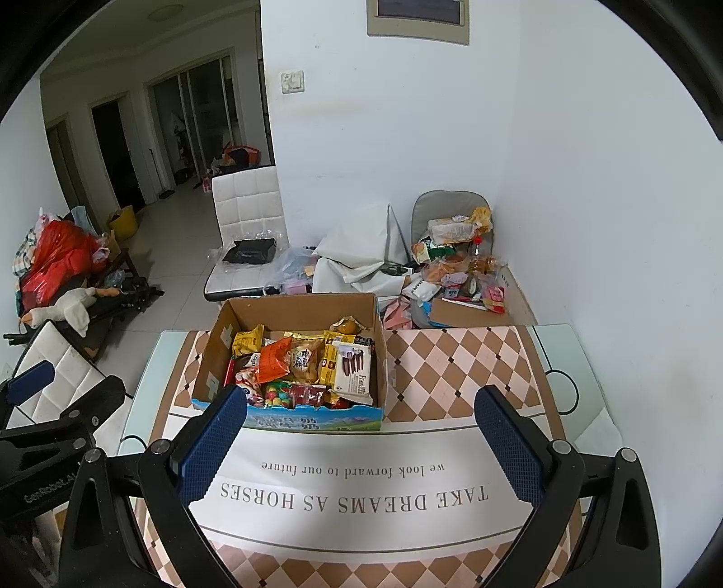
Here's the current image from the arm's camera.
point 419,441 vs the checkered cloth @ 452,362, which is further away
the checkered cloth @ 452,362
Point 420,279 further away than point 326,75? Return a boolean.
true
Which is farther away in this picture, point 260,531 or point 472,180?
point 472,180
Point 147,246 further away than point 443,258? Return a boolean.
true
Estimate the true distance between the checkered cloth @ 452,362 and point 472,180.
88.5 centimetres
